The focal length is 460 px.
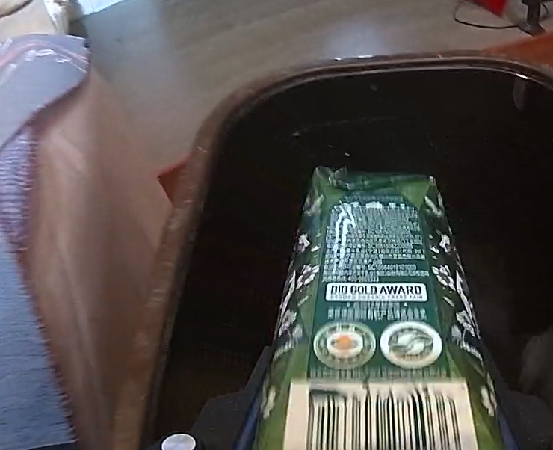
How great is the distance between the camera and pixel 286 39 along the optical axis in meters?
1.289

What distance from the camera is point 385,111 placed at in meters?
0.257

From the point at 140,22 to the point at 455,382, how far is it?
198.7 centimetres

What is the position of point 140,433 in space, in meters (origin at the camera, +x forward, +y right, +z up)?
(0.123, -0.043, -0.059)

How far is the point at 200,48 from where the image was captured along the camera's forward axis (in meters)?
1.378

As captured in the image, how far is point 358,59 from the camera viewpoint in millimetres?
252

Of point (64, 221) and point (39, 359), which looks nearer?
point (39, 359)

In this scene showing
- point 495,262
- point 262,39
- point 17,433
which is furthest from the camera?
point 262,39

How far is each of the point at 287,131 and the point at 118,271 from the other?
12.1 centimetres

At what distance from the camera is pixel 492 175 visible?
0.258 meters

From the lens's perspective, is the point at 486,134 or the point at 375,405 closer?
the point at 375,405

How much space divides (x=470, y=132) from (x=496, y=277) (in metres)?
0.111

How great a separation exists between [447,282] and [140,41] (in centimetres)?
172.7

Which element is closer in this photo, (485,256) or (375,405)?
(375,405)

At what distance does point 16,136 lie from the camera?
0.183 metres

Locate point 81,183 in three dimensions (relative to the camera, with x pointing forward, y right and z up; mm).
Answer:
(211, -96, 20)

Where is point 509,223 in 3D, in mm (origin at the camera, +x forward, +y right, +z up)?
(265, 146, 2)

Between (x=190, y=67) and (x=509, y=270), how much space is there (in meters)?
1.201

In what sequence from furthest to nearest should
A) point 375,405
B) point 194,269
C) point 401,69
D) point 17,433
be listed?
point 401,69 > point 194,269 > point 17,433 > point 375,405

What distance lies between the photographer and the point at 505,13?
1.176 metres

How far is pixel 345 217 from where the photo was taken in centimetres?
12.6

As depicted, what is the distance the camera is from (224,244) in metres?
0.209

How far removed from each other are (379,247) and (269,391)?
0.047 m
